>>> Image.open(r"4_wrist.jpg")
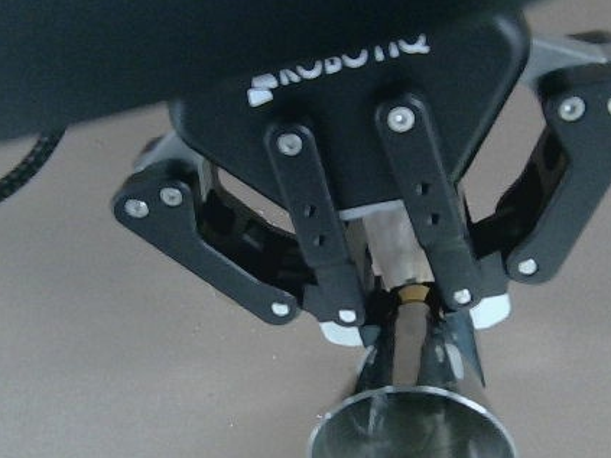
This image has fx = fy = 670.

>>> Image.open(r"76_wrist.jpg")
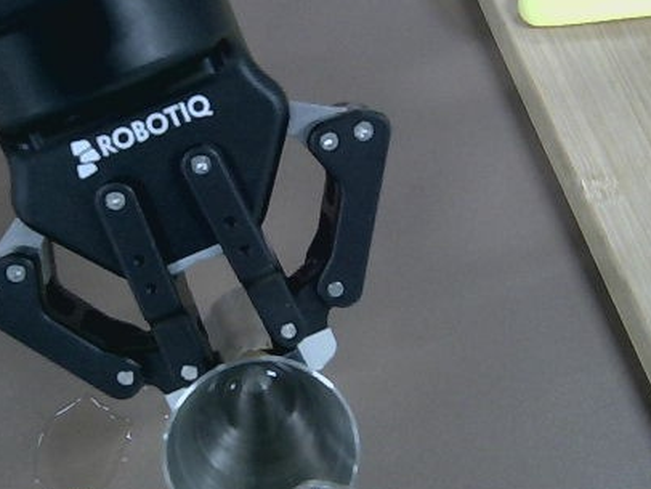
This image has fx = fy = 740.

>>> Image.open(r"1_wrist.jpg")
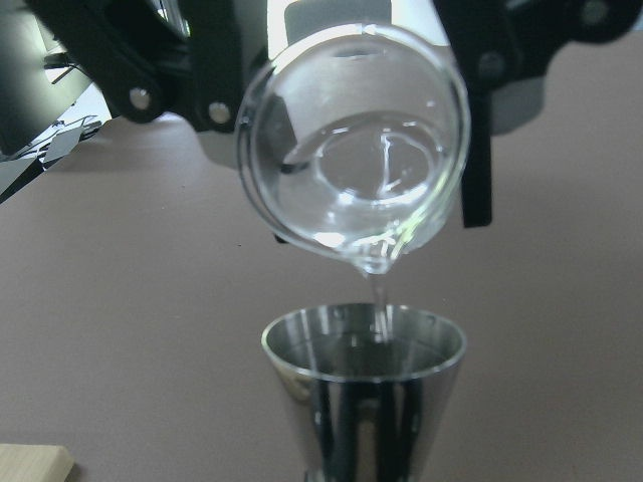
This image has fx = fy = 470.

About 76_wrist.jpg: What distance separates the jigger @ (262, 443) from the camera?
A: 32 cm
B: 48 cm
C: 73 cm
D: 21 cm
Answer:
D: 21 cm
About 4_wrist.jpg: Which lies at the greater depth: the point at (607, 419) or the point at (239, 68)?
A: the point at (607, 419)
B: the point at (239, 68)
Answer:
A: the point at (607, 419)
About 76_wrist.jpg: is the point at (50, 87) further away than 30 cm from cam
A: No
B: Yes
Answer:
A: No
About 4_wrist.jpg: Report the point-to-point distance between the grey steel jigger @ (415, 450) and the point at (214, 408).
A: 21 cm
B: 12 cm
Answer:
A: 21 cm
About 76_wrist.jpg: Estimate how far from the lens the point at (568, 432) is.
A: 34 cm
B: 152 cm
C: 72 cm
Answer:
A: 34 cm
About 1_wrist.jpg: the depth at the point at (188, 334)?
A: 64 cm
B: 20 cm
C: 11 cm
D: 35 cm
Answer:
D: 35 cm
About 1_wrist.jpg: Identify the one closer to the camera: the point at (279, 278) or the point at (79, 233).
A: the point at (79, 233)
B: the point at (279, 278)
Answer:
B: the point at (279, 278)
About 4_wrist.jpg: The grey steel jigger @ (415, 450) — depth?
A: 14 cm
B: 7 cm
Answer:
A: 14 cm
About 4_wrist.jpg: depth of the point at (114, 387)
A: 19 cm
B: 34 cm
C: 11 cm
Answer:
B: 34 cm
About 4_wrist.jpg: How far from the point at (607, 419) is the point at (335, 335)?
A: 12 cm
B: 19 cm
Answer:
B: 19 cm
